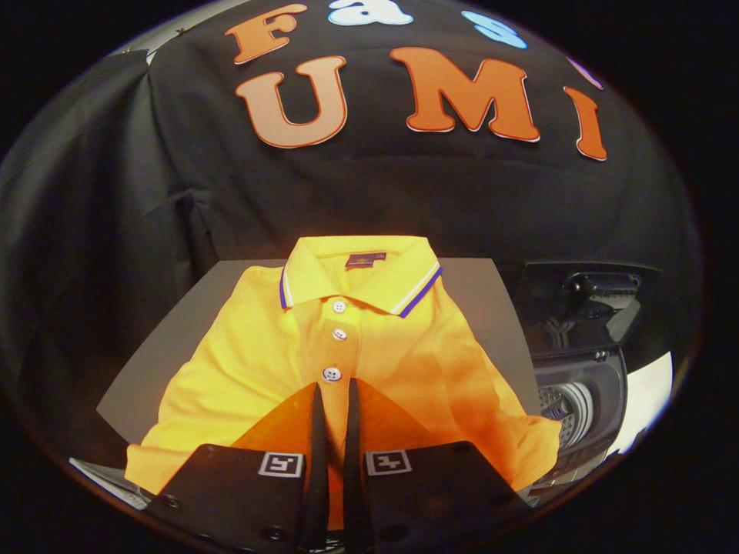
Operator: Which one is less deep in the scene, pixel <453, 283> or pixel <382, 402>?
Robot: Pixel <382, 402>
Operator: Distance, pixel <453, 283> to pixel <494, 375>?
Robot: 15.4 centimetres
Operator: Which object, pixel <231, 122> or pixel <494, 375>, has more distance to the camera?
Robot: Pixel <231, 122>
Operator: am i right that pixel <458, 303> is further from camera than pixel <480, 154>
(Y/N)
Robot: N
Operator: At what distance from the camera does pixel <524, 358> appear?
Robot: 18.0 centimetres
